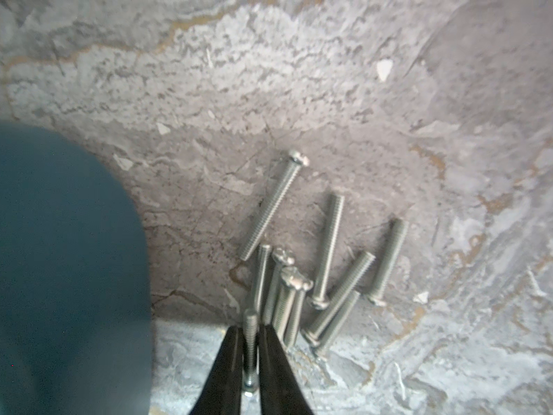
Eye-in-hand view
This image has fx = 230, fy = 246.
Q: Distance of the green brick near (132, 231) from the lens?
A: Green brick not visible.
Q: How far is point (58, 36) from me, looking through this camera?
A: About 2.7 in.
Q: Work out which of point (429, 264) and point (81, 127) is closer to the camera.
A: Point (81, 127).
Q: Give a pixel on any screws, and its distance along the optical axis in inches.
A: (328, 247), 3.6 in
